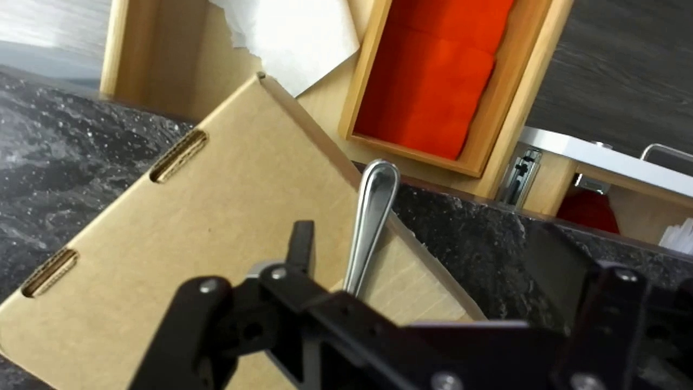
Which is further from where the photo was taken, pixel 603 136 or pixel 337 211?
pixel 603 136

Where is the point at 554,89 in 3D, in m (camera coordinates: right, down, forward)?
(0.653, -0.338, 1.267)

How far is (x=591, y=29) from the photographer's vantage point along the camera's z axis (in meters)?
1.231

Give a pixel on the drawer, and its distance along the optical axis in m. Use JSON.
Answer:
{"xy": [362, 80], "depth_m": 0.380}

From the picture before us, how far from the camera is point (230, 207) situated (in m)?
0.216

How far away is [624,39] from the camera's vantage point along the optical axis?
125.6cm

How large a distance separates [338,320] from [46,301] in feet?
0.686

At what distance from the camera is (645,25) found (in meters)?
1.254

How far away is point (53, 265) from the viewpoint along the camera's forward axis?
214 mm

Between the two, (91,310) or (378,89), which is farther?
(378,89)

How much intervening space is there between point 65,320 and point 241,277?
0.323 feet

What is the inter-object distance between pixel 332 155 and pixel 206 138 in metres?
0.071

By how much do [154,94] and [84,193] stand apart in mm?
163

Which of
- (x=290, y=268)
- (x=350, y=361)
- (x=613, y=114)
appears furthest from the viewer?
(x=613, y=114)

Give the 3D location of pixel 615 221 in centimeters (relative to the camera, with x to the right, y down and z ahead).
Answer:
(35.8, 3.5, 53.4)

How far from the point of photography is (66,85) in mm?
278

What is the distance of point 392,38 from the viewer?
16.44 inches

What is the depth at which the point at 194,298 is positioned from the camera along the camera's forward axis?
102 millimetres

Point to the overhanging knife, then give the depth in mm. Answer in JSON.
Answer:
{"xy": [368, 225], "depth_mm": 227}
